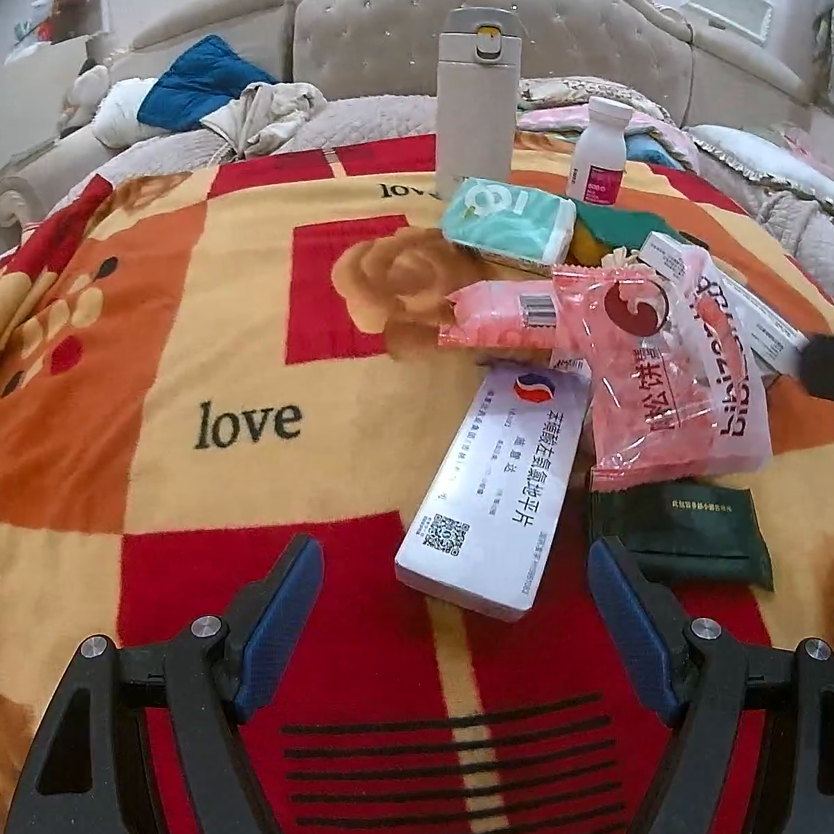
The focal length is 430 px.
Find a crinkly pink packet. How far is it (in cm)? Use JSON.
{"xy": [493, 314], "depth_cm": 16.7}
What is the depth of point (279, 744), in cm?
10.7
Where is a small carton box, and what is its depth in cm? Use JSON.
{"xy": [478, 542], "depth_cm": 13.4}
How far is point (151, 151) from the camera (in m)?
0.802
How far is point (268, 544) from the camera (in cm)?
15.1
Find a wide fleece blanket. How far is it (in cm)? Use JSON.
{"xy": [201, 370], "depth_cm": 19.7}
